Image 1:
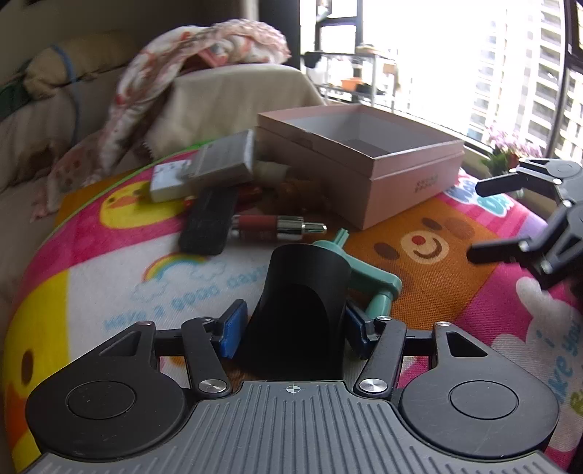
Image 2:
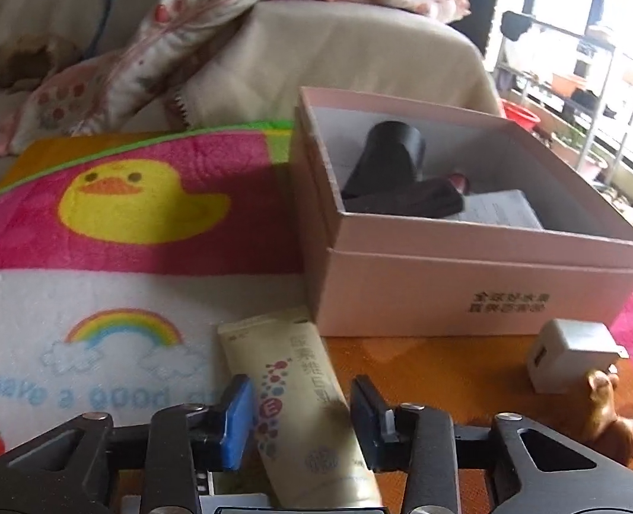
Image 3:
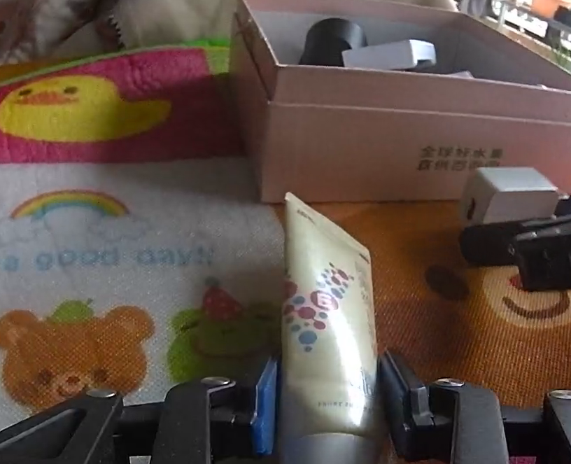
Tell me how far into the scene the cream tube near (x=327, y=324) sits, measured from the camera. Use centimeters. about 13.8 cm
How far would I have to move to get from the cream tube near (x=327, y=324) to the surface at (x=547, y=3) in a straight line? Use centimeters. about 244.5 cm
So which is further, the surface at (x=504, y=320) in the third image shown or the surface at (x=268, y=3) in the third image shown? the surface at (x=268, y=3) in the third image shown
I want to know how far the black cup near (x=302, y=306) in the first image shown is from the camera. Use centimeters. about 11.2 cm
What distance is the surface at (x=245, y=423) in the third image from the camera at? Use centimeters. about 9.8 cm
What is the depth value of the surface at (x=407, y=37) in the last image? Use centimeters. about 40.1 cm
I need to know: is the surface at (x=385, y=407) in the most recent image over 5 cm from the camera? yep
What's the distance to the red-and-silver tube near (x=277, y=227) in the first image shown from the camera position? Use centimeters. about 21.1 cm
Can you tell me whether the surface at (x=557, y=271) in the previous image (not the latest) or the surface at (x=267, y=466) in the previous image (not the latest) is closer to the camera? the surface at (x=267, y=466) in the previous image (not the latest)
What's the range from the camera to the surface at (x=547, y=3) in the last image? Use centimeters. about 200.3 cm
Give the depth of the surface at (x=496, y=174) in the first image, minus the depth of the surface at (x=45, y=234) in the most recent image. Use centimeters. 109.6 cm
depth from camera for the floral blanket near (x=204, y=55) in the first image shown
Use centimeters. about 38.1 cm
